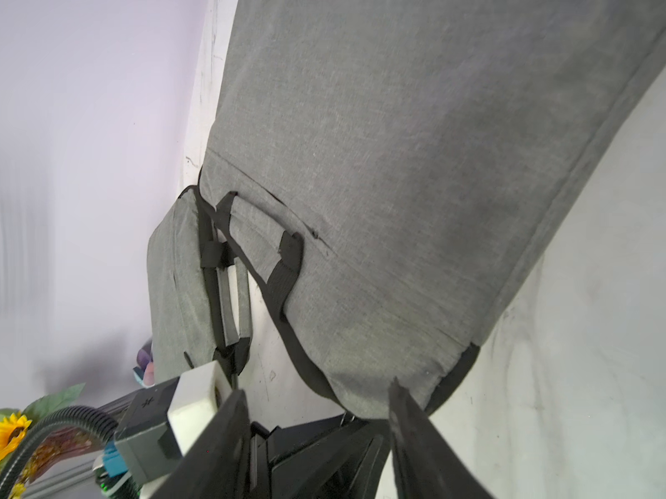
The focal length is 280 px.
Please tell me how far I should go up or down in the gripper's own frame to center on the grey fabric at (416,127). In mm, please. Roughly is fine.
=> up 73
After a 70 mm push forward along its pointing axis, is the end effector still shy of the grey fabric at (416,127)?
=> Yes
How far do I need to slide sideways to line up with the grey fabric at (416,127)? In mm, please. Roughly is fine.
=> right 57
